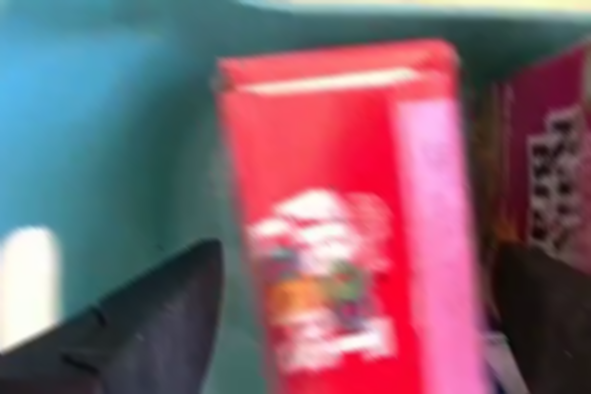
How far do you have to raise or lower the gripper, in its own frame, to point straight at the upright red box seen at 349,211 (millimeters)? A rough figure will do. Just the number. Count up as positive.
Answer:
20
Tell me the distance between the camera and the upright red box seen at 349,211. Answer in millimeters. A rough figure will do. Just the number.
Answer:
86
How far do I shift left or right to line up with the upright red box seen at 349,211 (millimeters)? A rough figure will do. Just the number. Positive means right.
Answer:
-5
